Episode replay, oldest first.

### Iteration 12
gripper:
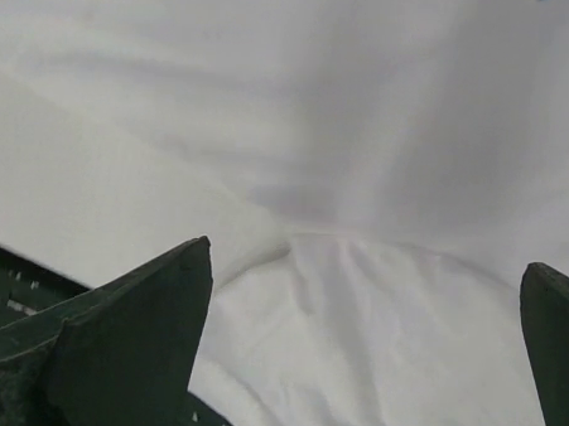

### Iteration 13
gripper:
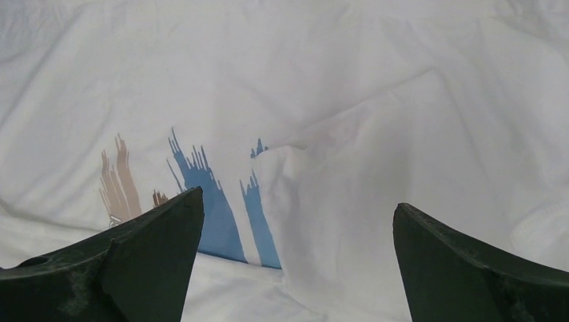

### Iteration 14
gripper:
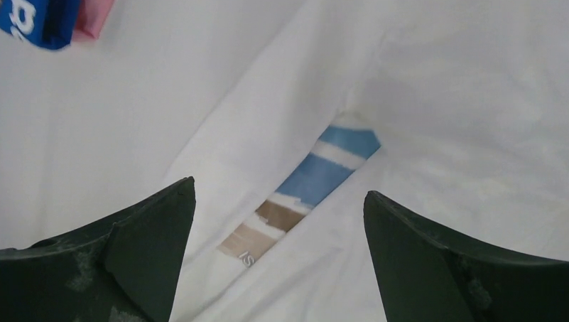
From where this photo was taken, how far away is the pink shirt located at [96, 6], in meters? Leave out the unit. 0.301
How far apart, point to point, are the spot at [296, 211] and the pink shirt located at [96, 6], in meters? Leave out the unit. 0.283
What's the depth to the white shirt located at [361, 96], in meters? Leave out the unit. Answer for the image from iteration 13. 0.256
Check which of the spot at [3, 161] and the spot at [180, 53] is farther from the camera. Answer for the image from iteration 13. spot at [3, 161]
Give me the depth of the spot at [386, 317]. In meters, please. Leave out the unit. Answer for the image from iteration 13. 0.247
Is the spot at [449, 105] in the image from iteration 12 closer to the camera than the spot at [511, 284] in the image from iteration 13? no
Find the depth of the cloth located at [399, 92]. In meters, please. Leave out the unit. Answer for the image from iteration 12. 0.206
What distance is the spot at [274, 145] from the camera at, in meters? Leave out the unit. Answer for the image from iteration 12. 0.229
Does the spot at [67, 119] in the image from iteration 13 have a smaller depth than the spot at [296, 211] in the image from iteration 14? no
